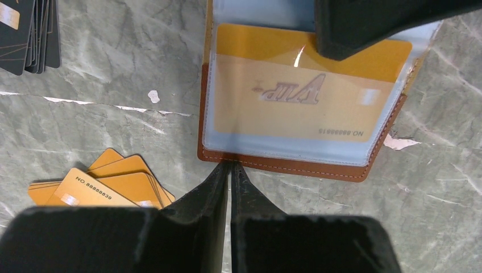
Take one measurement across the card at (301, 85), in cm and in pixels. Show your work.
True span ≈ 8.5 cm
Edges: (214, 77), (389, 94)
Span in pixels = √((389 - 214)² + (94 - 77)²) = 176 px
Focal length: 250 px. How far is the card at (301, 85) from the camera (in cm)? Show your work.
Depth = focal length × true span / span in pixels = 250 × 8.5 / 176 = 12.1 cm
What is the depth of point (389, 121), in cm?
12.8
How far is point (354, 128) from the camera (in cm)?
12.6
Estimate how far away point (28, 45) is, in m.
0.117
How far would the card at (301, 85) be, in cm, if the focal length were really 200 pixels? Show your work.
Depth = focal length × true span / span in pixels = 200 × 8.5 / 176 = 9.7 cm
